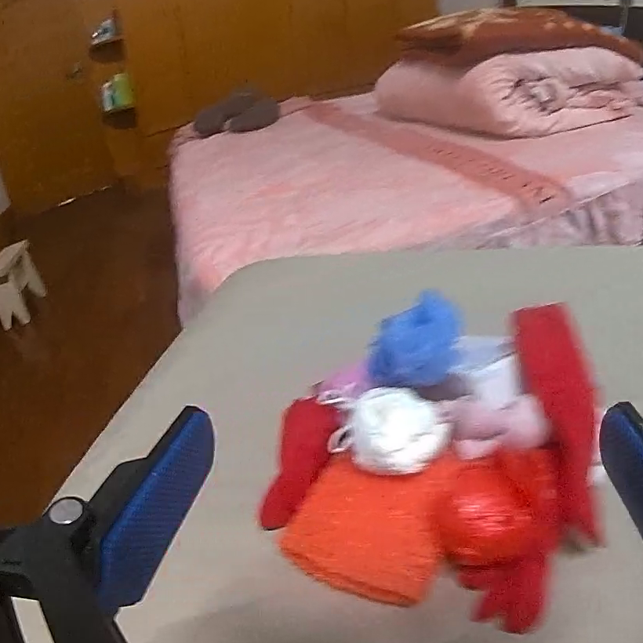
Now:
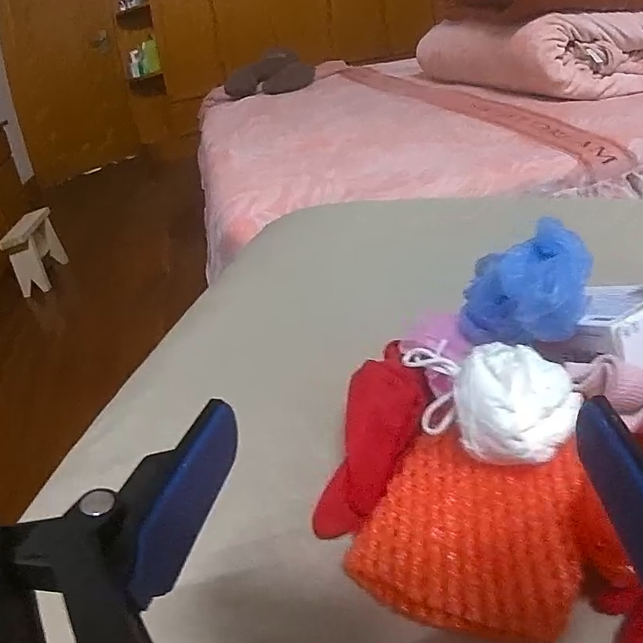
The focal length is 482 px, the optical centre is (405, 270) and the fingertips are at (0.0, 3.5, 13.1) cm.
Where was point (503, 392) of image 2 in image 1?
[379, 423]
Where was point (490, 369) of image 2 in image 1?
[372, 407]
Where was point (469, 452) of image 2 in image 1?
[360, 466]
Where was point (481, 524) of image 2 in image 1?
[370, 516]
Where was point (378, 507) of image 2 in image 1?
[303, 505]
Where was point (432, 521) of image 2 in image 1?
[338, 514]
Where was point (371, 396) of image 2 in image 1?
[297, 426]
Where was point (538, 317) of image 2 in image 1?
[413, 369]
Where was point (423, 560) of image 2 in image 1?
[331, 540]
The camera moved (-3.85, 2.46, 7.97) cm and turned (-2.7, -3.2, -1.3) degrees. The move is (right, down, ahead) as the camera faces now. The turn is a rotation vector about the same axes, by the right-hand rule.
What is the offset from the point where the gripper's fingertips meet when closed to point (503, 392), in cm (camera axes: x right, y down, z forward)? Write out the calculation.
In image 1: (379, 423)
Lens distortion: small
With the camera's turn undone = (379, 423) rotated by (2.7, 3.2, 1.3) degrees = (403, 398)
Shift in x = 403 - 503 = -100 px
Pixels from centre = 403 - 405 = -2 px
Depth = (focal length · move right - pixels from centre · move ahead) / shift = (482 · (-3.85) - (-2) · 7.97) / (-100) = (-1855.7 - (-15.94)) / (-100) = -1839.76 / (-100) = 18.4 cm
Right of the camera ≈ 3.9 cm
Down from the camera ≈ 4.8 cm
Offset = (right, down, depth) - fingertips = (3.9, 4.8, 18.4) - (0.0, 3.5, 13.1) = (3.9, 1.3, 5.3) cm
Would closing now pinch that exact spot? no
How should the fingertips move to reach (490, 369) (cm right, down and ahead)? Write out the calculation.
In image 1: (372, 407)
Lens distortion: small
With the camera's turn undone = (372, 407) rotated by (2.7, 3.2, 1.3) degrees = (396, 382)
Shift in x = 396 - 490 = -94 px
Pixels from centre = 396 - 405 = -9 px
Depth = (focal length · move right - pixels from centre · move ahead) / shift = (482 · (-3.85) - (-9) · 7.97) / (-94) = (-1855.7 - (-71.73)) / (-94) = -1783.97 / (-94) = 19.0 cm
Right of the camera = (x - centre x) · depth / focal length = (490 - 405) · 19.0 / 482 = 3.4 cm
Down from the camera = (y - centre y) · depth / focal length = (369 - 270) · 19.0 / 482 = 3.9 cm
Offset = (right, down, depth) - fingertips = (3.4, 3.9, 19.0) - (0.0, 3.5, 13.1) = (3.4, 0.4, 5.9) cm
Would closing now pinch that exact spot? no
